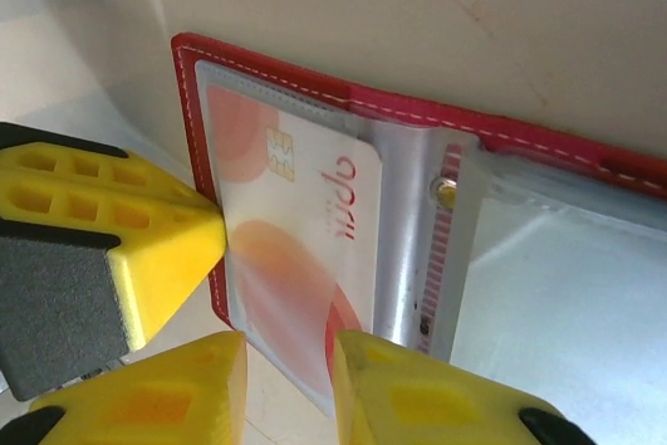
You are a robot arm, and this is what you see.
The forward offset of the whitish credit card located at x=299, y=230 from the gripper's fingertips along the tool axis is 3.1cm.
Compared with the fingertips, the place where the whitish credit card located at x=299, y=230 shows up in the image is higher.
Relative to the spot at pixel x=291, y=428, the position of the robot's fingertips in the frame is higher.
